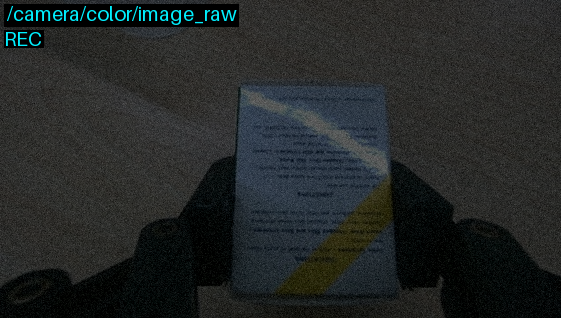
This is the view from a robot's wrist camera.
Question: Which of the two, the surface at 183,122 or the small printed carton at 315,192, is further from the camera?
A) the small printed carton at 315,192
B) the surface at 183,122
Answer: B

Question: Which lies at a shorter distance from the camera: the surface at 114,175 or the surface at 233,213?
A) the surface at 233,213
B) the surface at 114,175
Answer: A

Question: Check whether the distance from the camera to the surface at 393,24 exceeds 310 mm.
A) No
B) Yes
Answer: A

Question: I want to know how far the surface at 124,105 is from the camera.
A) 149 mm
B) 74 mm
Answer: A

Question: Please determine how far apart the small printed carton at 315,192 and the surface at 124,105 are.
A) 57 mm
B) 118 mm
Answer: B

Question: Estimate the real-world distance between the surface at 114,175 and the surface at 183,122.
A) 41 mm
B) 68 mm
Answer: A

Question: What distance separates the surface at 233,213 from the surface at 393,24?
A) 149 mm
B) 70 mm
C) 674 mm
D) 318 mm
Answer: A

